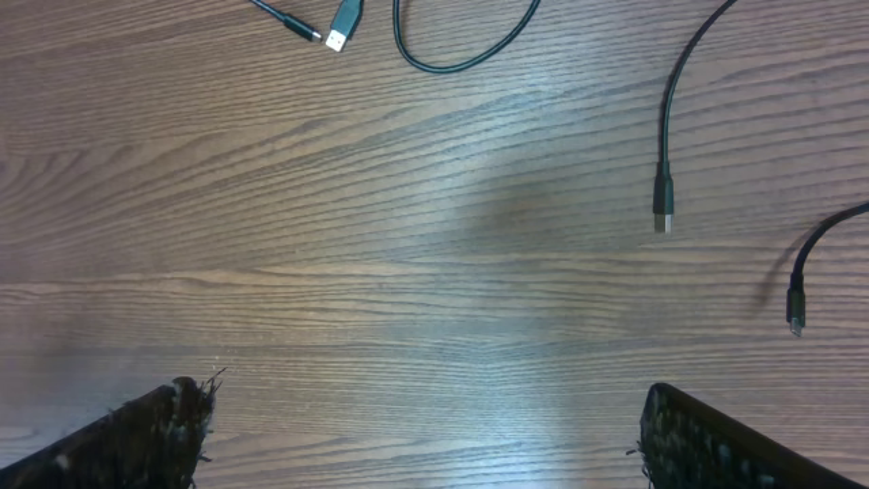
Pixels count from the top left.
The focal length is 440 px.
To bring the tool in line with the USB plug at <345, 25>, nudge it left.
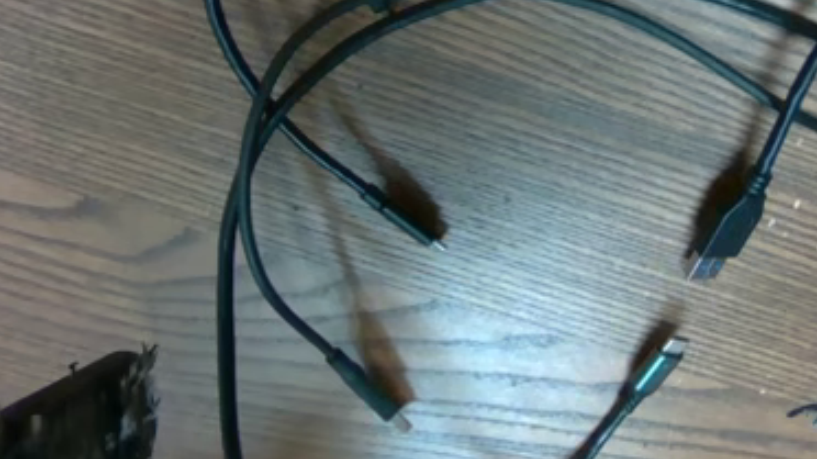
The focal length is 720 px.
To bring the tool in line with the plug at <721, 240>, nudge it right.
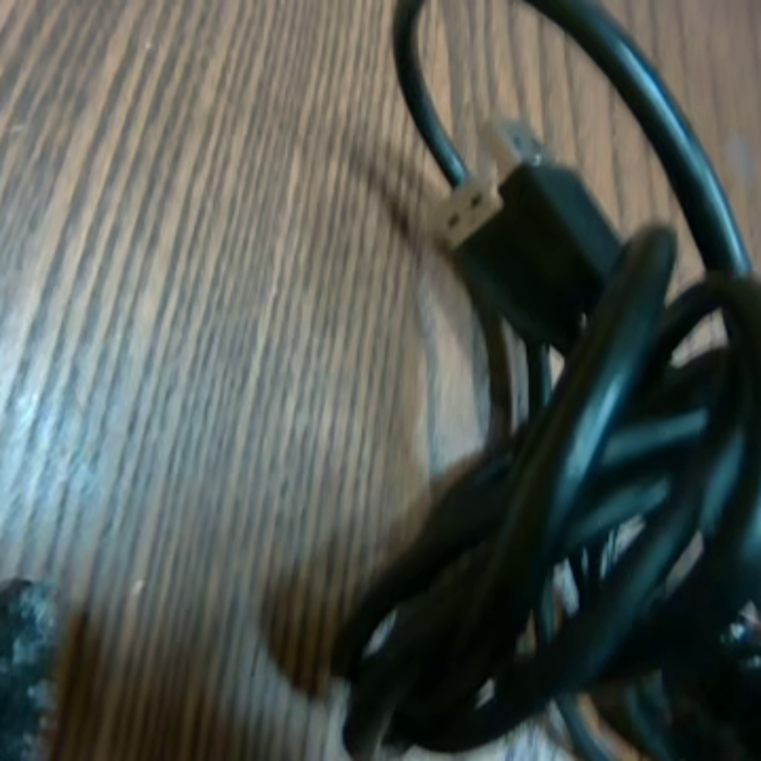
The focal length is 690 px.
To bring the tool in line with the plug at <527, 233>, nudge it right.
